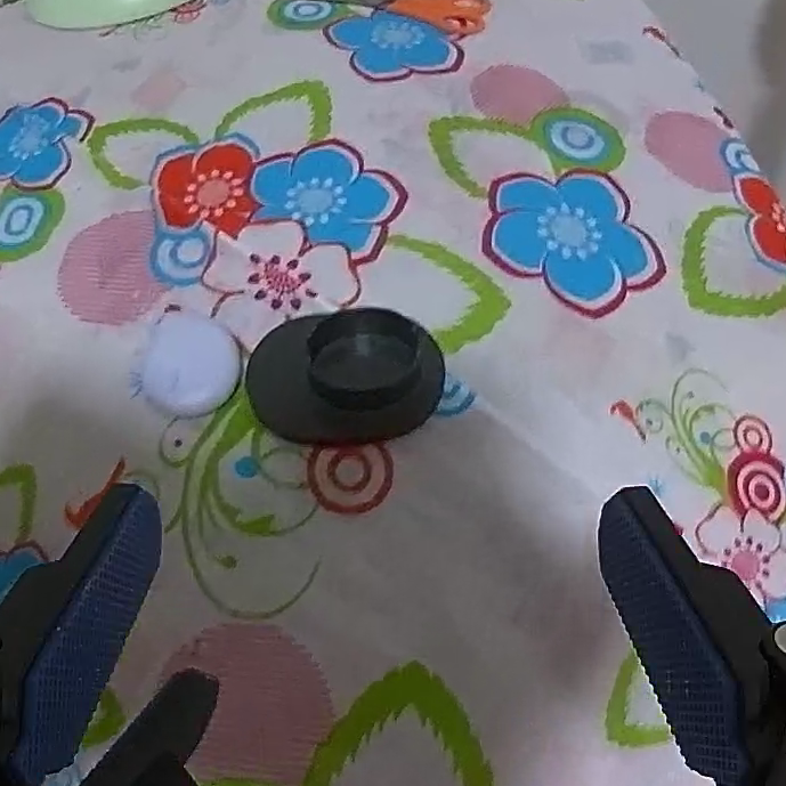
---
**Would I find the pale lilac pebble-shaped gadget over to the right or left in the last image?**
Left.

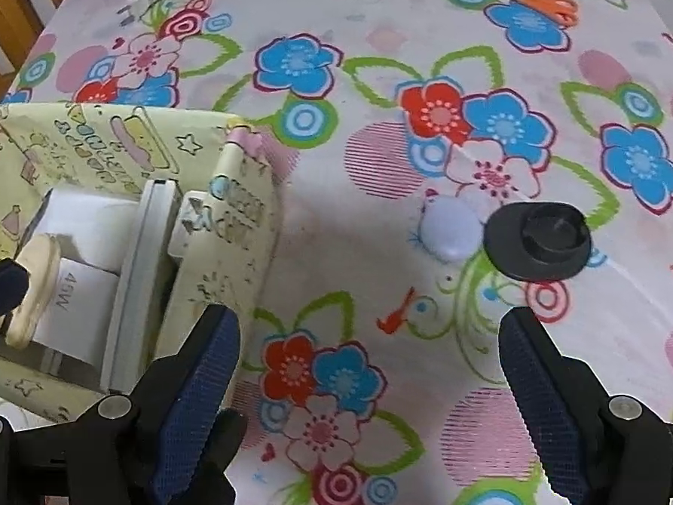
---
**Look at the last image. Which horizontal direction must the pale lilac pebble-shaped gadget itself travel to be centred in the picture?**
Left.

